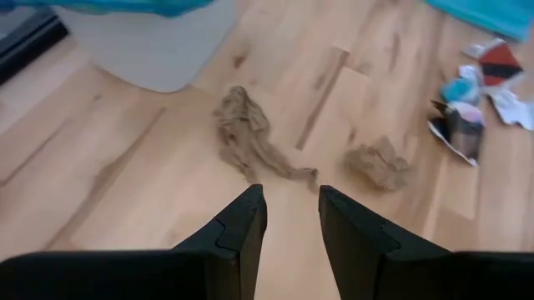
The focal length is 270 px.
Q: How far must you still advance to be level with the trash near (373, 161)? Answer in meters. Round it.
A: About 0.22 m
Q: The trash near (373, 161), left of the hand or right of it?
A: Right
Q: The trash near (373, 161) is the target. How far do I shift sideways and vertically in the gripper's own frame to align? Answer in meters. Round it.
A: 0.12 m to the right; 0.07 m down
